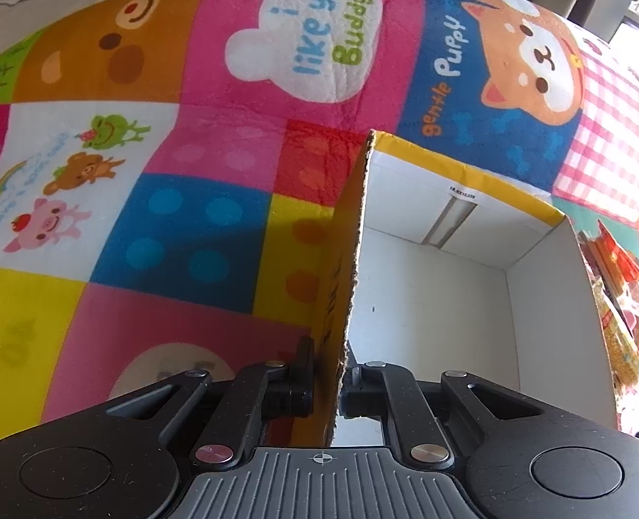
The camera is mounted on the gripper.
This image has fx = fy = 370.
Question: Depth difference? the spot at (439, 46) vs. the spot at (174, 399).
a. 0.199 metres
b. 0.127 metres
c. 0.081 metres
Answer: a. 0.199 metres

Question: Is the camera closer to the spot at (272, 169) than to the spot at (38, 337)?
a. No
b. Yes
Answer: a. No

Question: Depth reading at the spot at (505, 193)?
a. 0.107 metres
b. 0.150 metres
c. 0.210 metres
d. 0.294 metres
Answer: c. 0.210 metres

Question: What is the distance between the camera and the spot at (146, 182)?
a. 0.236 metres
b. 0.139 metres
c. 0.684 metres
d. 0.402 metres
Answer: a. 0.236 metres

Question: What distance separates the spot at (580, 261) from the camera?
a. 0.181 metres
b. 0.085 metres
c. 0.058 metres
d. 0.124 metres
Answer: a. 0.181 metres

